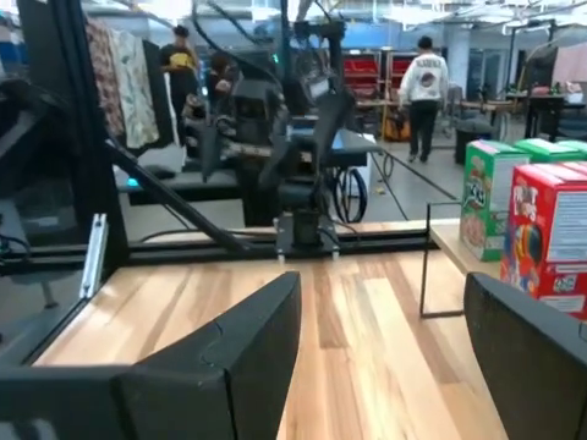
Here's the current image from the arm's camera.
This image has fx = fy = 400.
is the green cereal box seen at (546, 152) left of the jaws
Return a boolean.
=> False
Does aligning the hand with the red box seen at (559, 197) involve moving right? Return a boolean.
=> True
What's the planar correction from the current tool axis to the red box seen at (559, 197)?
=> Right by 14.4 cm, down by 2.9 cm
